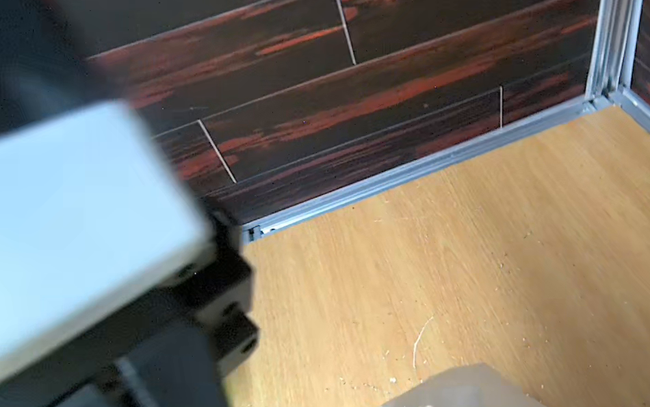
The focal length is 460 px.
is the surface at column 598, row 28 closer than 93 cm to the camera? Yes.
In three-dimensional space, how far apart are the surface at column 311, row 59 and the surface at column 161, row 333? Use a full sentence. The distance from the surface at column 311, row 59 to the surface at column 161, row 333 is 58.4 cm.
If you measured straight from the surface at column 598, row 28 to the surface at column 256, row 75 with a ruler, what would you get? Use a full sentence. The surface at column 256, row 75 lies at a distance from the surface at column 598, row 28 of about 53.3 cm.
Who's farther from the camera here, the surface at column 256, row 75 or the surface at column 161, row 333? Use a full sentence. Measured from the camera, the farther of the surface at column 256, row 75 and the surface at column 161, row 333 is the surface at column 256, row 75.
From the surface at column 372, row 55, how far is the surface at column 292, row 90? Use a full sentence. The segment joining the surface at column 372, row 55 and the surface at column 292, row 90 has a length of 12.3 cm.
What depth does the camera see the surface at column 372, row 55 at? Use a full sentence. The scene depth at the surface at column 372, row 55 is 67.3 cm.
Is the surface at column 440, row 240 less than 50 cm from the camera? No.
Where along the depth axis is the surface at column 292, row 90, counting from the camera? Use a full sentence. Measured from the camera, the surface at column 292, row 90 is 68.9 cm away.
